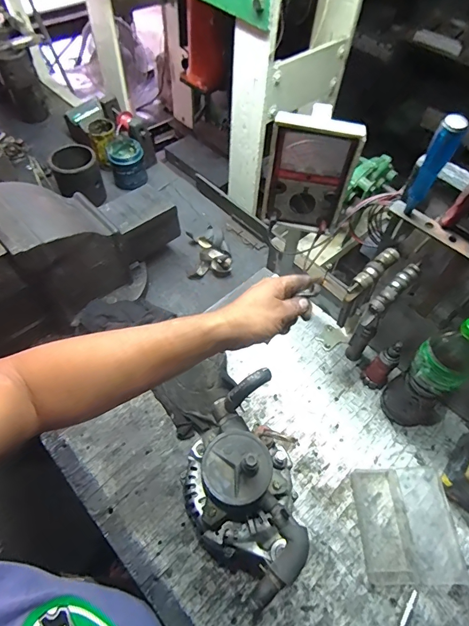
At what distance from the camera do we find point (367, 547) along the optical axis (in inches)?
23.50

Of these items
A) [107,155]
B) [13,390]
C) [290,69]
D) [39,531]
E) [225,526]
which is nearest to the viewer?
[13,390]

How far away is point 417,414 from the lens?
668mm

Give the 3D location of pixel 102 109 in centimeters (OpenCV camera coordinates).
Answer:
(-38.5, -59.5, 112.5)

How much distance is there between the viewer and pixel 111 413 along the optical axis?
0.703 metres

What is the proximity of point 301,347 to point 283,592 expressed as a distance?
1.365ft

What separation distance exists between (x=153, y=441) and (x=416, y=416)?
471 mm

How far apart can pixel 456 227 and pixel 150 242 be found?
1.940ft

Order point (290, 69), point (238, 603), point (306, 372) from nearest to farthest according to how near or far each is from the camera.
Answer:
point (238, 603) < point (306, 372) < point (290, 69)

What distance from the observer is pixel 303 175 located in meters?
0.572

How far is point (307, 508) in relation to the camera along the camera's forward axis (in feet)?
2.058

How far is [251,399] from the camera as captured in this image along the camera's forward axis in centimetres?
72.8

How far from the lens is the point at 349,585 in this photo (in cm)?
57.0

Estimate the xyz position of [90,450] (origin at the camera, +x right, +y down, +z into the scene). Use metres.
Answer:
(-0.250, 0.239, 0.668)

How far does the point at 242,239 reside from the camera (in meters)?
1.016

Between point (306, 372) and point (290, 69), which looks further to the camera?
point (290, 69)

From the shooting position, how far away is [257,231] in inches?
40.30

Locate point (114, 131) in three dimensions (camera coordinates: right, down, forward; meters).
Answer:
(-0.340, -0.512, 1.088)

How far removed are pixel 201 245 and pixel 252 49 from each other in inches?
17.92

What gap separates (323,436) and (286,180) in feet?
1.469

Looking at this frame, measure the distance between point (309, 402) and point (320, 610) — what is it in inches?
12.35

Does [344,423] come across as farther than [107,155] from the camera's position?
No
